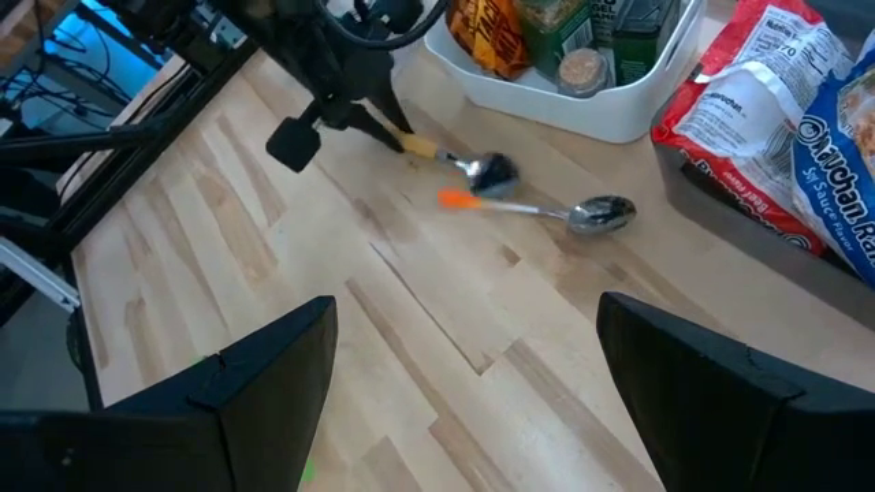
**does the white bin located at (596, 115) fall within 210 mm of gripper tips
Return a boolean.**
false

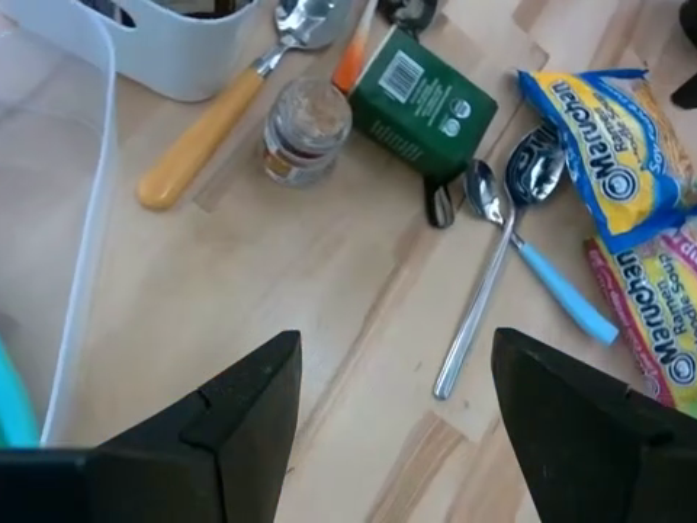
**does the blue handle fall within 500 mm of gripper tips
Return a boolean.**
true

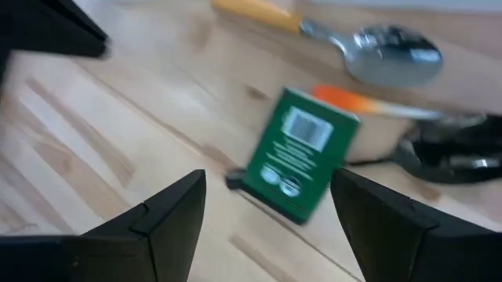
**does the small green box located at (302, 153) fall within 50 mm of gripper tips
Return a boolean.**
false

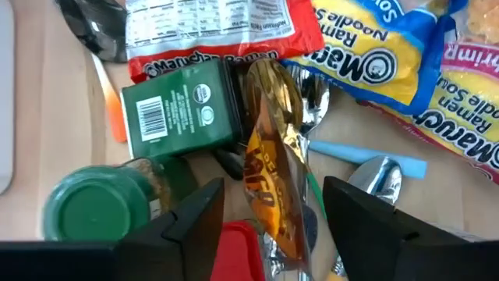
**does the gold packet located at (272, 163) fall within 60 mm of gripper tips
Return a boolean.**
true

